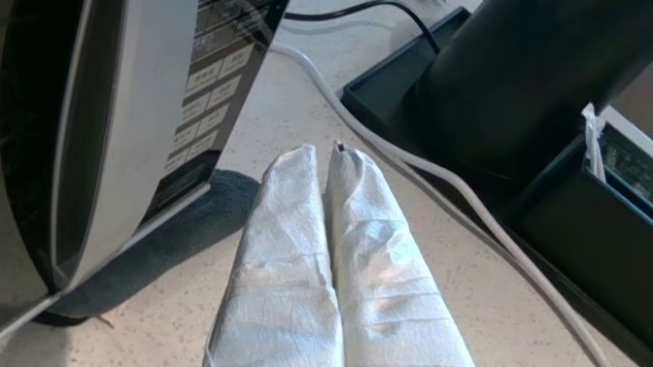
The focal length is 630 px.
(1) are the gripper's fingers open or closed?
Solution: the fingers are closed, or very nearly so.
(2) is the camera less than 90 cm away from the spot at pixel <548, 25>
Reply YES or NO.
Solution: YES.
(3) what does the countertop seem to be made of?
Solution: speckled stone or laminate
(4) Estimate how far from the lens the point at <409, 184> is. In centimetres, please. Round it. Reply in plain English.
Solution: The camera is 53 cm from the point at <409, 184>.
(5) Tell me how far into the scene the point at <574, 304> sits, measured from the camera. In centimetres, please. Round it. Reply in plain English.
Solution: It's roughly 50 cm from the lens.
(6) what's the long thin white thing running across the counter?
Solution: a white cable
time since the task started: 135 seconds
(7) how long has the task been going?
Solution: it's been going for 135 seconds.
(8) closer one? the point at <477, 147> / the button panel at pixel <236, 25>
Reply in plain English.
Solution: The button panel at pixel <236, 25>.
